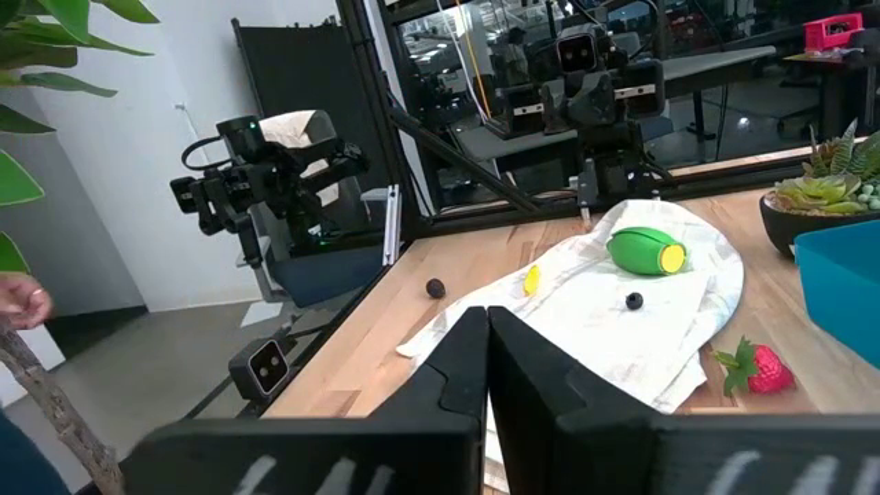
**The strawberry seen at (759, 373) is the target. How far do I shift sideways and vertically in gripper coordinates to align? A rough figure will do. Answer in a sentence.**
It's 20 centimeters to the right and 13 centimeters down in the gripper's frame.

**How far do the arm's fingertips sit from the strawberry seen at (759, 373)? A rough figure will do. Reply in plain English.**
Distance from the fingertips to the strawberry seen at (759, 373): 28 centimeters.

